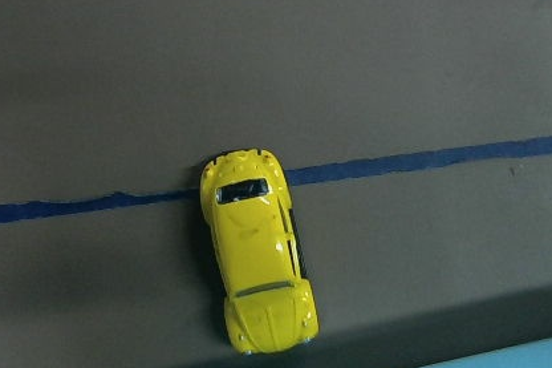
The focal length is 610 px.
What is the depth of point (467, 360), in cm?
31.9
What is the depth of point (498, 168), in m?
0.337
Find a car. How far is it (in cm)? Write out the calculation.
Pixel: (246, 201)
Endpoints: (236, 151), (278, 351)
Span in pixels = √((278 − 236)² + (351 − 151)²) = 204 px
Real span ≈ 10.5 cm
Distance from the camera = focal length × real span ÷ span in pixels = 610 × 10.5 ÷ 204 = 31.4 cm
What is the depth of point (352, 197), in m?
0.338
